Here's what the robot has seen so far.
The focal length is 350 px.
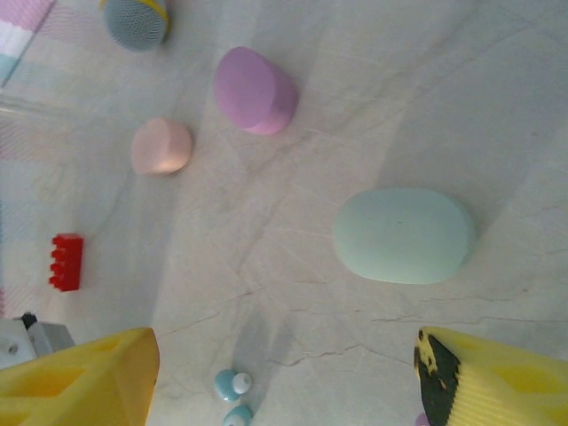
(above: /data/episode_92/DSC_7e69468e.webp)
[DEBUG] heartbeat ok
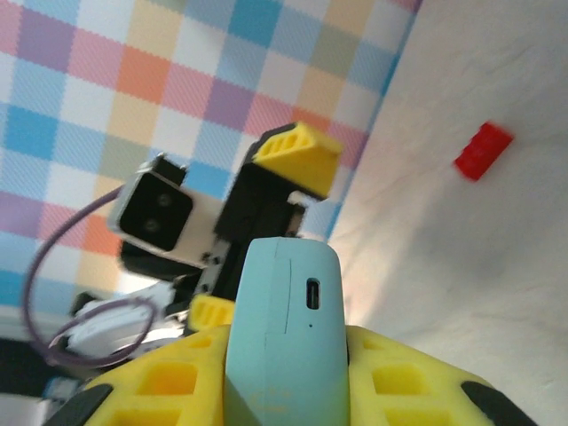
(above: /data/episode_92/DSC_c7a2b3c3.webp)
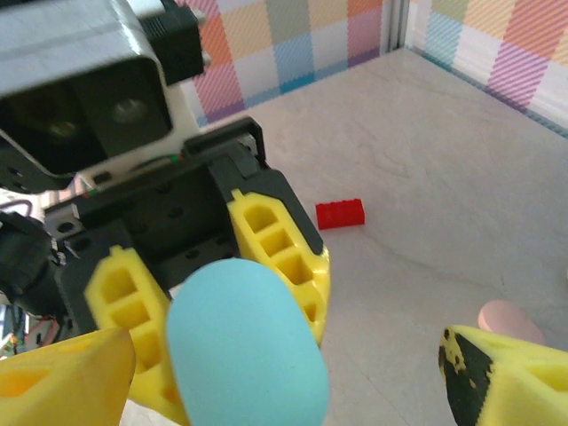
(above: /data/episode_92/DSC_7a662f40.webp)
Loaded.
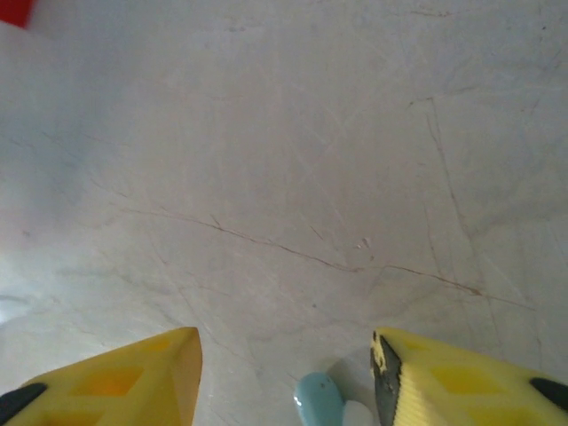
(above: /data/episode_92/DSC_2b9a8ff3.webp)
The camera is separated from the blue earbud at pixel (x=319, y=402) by 5 inches.
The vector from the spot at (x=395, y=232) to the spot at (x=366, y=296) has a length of 1 inch.
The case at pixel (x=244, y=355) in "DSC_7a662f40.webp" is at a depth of 4 inches.
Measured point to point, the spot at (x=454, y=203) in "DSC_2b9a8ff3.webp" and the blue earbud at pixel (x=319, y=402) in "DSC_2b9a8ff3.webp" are 3 inches apart.
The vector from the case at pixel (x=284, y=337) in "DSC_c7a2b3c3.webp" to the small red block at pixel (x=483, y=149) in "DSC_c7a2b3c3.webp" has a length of 16 inches.
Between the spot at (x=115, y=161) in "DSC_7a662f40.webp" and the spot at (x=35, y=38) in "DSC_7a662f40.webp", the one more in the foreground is the spot at (x=35, y=38) in "DSC_7a662f40.webp".
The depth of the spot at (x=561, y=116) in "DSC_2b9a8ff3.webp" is 3 inches.
